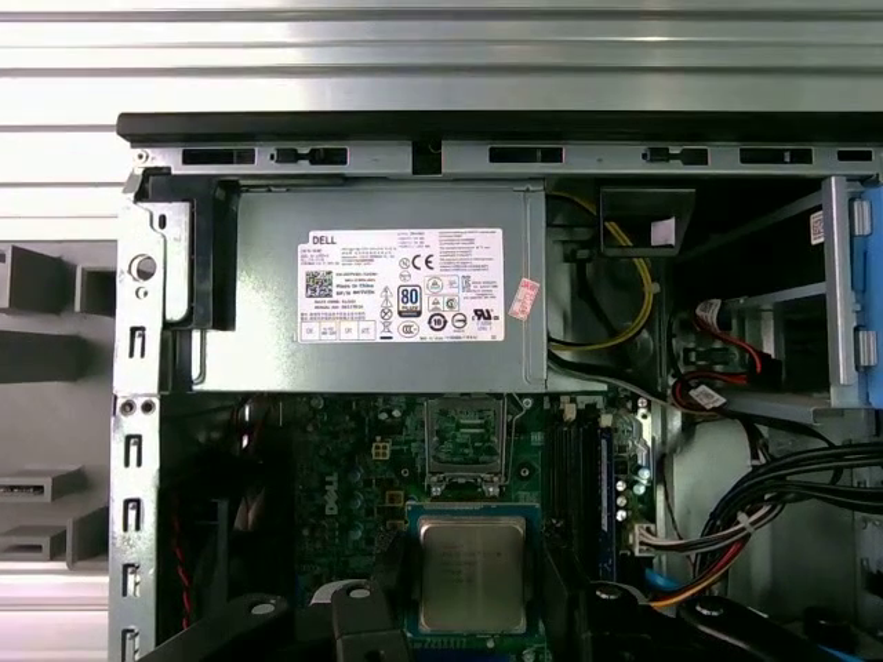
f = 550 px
Q: Whats the length of the power supply
Use cm. Return JSON.
A: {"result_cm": 11.6}
Q: Hey, which is nearer the camera, the power supply or the cpu? Return JSON.
A: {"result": "cpu"}
Q: Before I do anything, I need to know how wide the power supply is. Use cm. Return JSON.
A: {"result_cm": 7.9}
